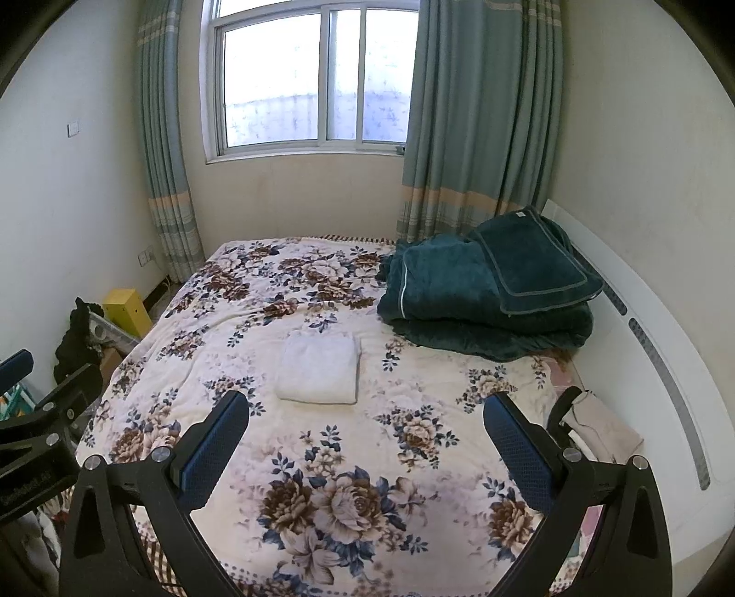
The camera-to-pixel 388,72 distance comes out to 1.27 metres.
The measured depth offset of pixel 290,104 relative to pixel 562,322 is 0.69 metres.
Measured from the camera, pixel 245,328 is 1.04 metres away.
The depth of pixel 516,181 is 1.36 metres.
